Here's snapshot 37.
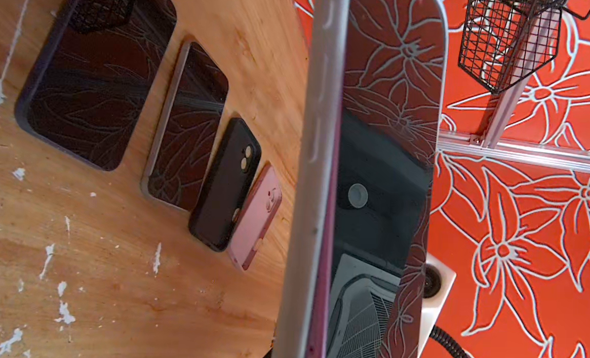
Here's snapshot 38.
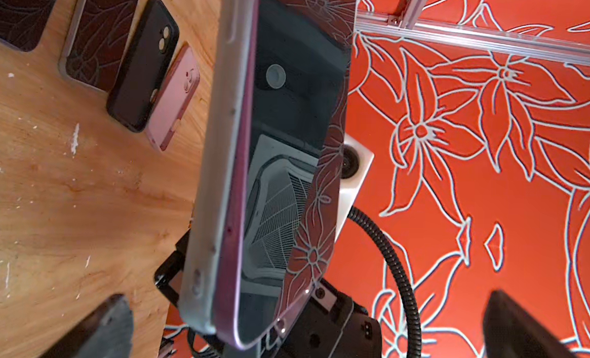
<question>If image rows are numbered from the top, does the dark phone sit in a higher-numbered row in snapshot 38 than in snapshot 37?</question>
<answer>no</answer>
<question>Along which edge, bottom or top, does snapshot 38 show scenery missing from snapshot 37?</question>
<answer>bottom</answer>
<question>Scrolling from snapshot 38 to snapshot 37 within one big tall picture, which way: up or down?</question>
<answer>up</answer>
